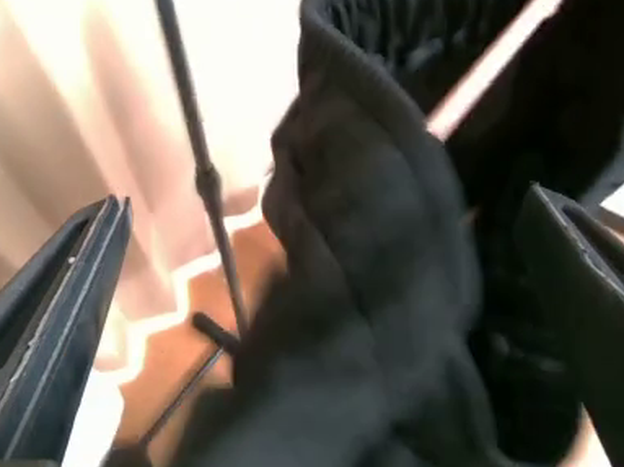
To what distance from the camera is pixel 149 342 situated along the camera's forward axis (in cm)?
140.2

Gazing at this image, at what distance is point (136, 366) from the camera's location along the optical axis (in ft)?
4.482

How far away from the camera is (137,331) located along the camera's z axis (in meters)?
1.365

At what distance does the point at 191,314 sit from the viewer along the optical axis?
4.721 ft
